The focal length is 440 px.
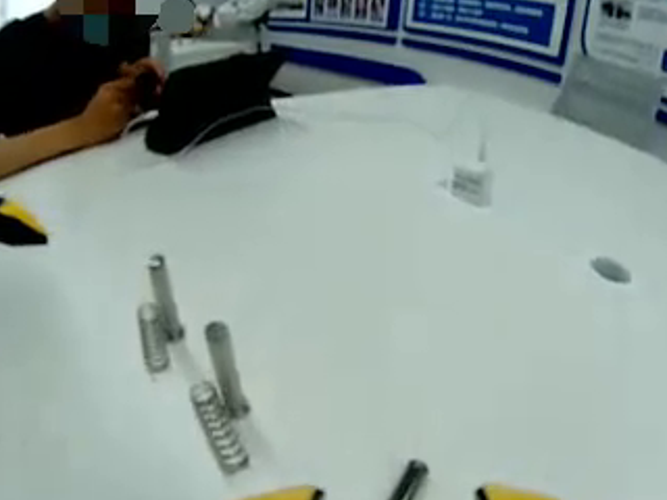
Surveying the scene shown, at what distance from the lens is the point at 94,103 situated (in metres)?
0.598

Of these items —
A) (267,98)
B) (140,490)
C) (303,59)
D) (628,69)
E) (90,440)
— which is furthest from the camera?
(303,59)

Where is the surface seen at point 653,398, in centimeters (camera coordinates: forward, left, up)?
(21.1, -20.1, -9.3)

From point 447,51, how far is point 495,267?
8.167ft

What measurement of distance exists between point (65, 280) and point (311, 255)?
0.701 ft

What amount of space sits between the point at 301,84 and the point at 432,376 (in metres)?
4.039

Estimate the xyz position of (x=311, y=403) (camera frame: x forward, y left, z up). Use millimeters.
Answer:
(226, 13, -82)

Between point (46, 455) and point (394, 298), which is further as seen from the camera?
point (394, 298)

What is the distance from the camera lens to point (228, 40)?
2.220 metres

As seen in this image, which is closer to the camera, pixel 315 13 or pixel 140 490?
pixel 140 490

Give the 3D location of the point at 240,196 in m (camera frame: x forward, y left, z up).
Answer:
(0.446, 0.097, 0.055)

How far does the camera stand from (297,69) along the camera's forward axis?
12.749 feet

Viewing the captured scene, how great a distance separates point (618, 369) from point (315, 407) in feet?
0.647

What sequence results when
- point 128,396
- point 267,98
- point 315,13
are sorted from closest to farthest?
1. point 128,396
2. point 267,98
3. point 315,13

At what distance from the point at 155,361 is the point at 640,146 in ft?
5.939

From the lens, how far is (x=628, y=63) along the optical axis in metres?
1.546

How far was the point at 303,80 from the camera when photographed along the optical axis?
386.4 cm

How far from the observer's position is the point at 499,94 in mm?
2231

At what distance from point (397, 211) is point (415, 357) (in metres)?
0.196

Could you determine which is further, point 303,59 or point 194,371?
point 303,59

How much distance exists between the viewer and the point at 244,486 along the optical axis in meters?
0.181

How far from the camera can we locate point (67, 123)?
1.914 ft

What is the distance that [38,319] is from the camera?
0.909ft
